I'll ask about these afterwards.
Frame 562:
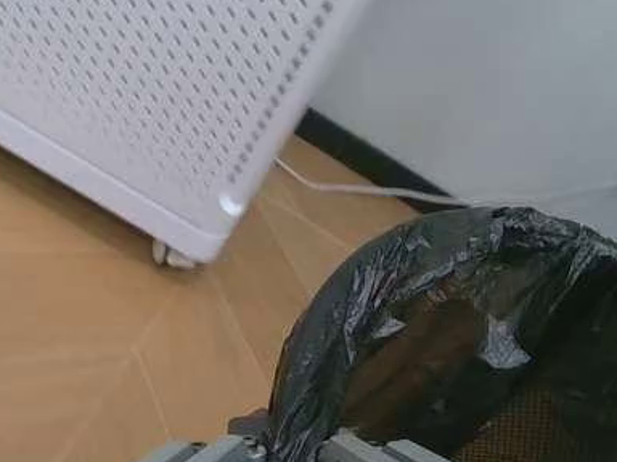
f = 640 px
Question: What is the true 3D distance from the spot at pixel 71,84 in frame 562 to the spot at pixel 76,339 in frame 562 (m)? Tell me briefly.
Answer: Close to 0.260 m.

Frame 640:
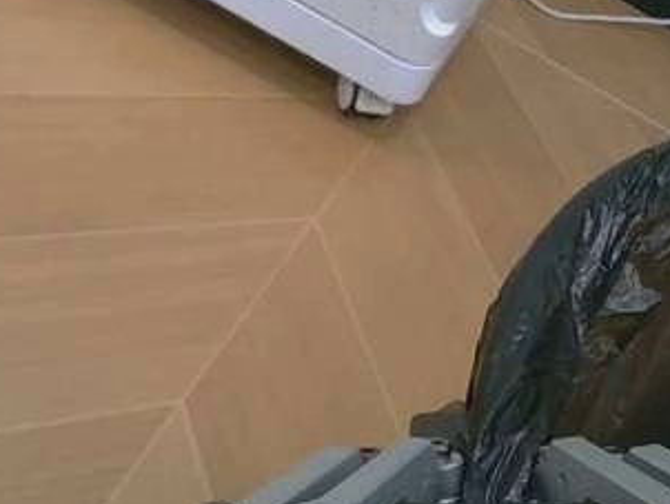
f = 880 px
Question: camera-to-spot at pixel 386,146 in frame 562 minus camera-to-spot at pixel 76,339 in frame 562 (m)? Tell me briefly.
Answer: About 0.541 m further away.

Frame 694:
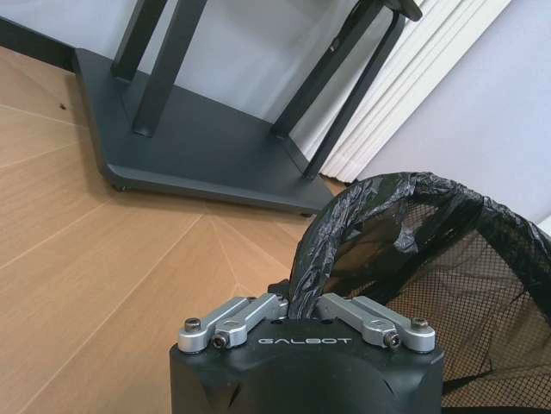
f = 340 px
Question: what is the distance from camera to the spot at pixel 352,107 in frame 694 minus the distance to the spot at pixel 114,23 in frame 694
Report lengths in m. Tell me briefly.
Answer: Approximately 0.142 m.

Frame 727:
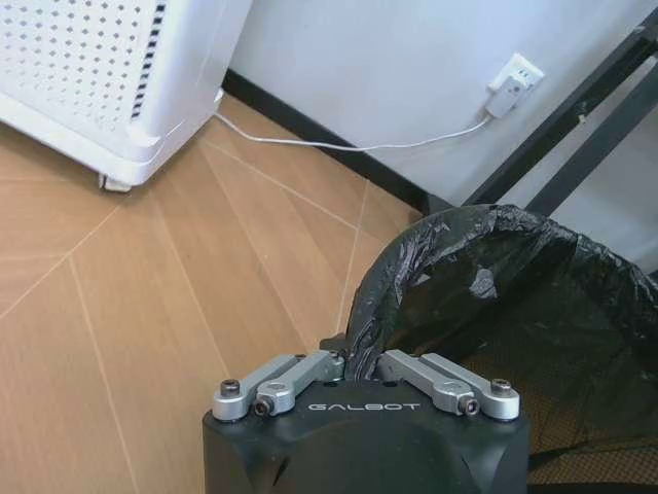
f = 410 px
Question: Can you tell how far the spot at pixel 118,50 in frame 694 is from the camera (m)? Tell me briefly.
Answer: About 0.764 m.

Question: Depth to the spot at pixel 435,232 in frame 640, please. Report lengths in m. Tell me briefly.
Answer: Approximately 0.746 m.

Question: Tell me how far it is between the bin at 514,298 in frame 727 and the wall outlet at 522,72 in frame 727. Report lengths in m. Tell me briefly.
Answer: Around 0.782 m, point to point.

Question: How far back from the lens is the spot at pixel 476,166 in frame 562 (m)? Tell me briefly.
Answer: 1.147 m, roughly.

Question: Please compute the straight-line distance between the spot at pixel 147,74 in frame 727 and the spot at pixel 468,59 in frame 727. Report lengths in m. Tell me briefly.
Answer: 0.687 m or so.

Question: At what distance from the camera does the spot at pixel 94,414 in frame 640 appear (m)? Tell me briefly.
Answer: Depth: 0.557 m.

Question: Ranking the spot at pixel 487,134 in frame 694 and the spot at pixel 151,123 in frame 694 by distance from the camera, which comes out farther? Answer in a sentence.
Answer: The spot at pixel 487,134 in frame 694 is further.

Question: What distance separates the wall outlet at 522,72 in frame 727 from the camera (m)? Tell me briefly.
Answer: 0.875 m, roughly.

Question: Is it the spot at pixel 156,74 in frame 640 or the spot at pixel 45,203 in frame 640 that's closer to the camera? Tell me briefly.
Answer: the spot at pixel 45,203 in frame 640

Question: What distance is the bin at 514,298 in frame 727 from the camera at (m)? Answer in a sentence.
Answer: Its depth is about 0.285 m.

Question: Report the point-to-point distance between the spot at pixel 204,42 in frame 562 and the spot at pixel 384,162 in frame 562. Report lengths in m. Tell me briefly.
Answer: Around 0.625 m, point to point.

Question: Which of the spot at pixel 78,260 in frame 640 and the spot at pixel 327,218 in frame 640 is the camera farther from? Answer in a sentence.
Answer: The spot at pixel 327,218 in frame 640 is further away.

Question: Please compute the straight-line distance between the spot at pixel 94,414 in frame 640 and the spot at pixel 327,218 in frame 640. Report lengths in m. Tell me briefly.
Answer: 0.248 m or so.

